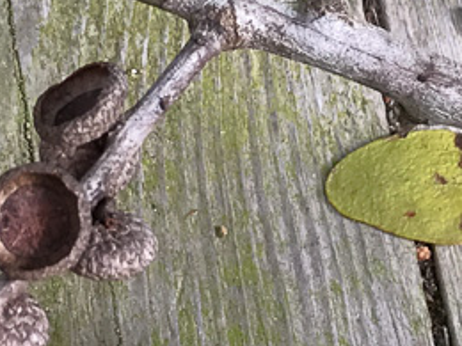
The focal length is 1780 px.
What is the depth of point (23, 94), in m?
0.32
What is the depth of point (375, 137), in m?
0.32
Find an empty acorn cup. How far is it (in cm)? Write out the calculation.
Pixel: (34, 222)
Edge pixels: (11, 275), (57, 169)
Apparent size = √((57 − 11)² + (275 − 169)²) = 116 px
Actual size ≈ 1.4 cm
Depth = focal length × actual size ÷ apparent size = 1780 × 1.4 ÷ 116 = 21.5 cm
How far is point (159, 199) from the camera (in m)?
0.31
